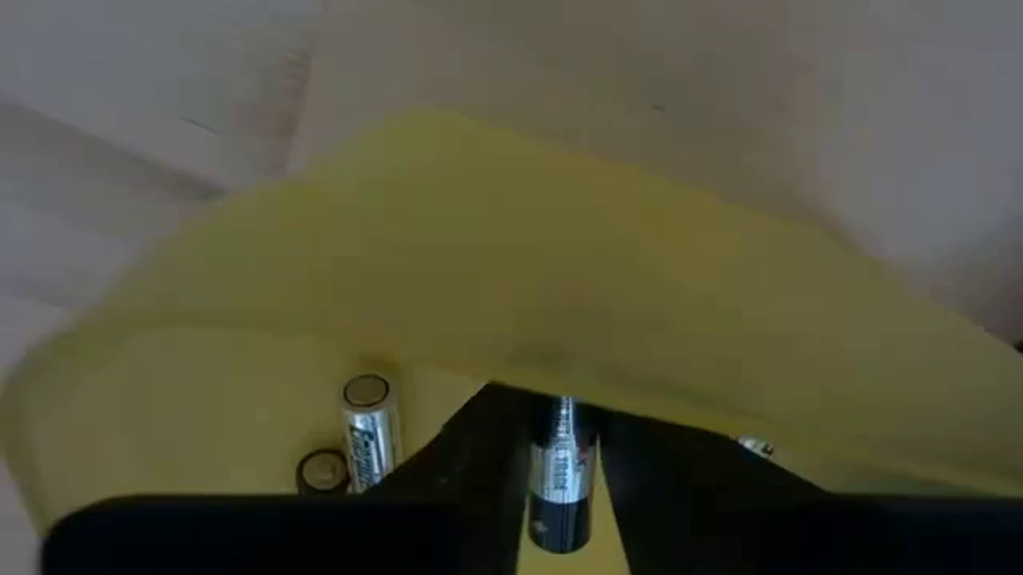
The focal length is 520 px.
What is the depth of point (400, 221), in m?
0.10
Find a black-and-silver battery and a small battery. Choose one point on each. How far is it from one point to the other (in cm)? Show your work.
Black-and-silver battery: at (563, 449), depth: about 9.5 cm
Small battery: at (368, 392), depth: about 12.4 cm
Difference across the image: about 4.4 cm
Depth difference = 12.4 - 9.5 = 2.9 cm
Straight-line distance = sqrt(difference across the image^2 + depth difference^2) = sqrt(4.4^2 + 2.9^2) = 5.3 cm
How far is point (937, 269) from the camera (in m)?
0.11
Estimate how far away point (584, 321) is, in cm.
10.1
